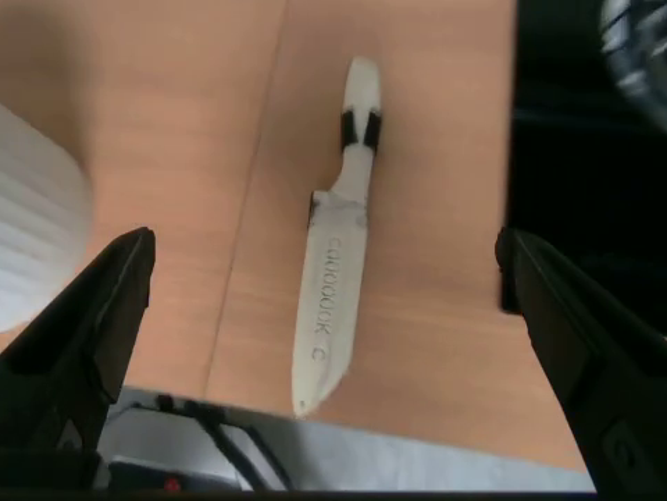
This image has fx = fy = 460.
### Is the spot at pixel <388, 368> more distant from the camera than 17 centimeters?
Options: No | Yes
Yes

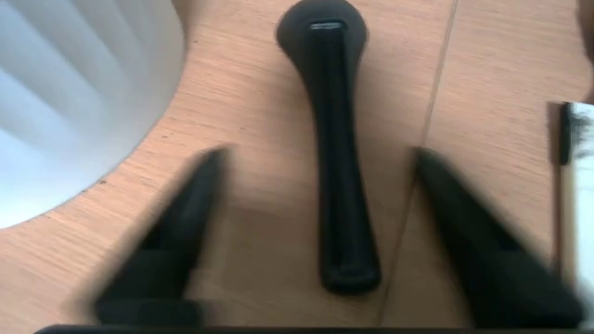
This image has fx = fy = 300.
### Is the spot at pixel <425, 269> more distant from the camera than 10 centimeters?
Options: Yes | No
Yes

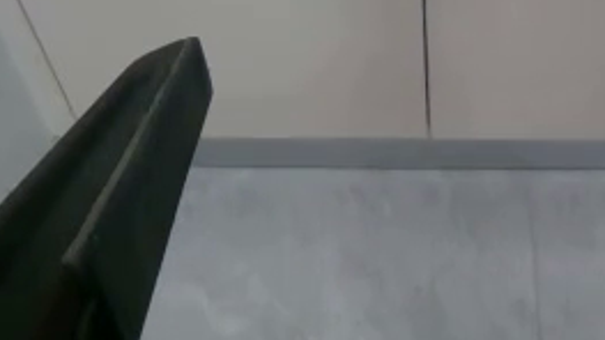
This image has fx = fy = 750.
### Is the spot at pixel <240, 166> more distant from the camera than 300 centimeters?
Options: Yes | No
No

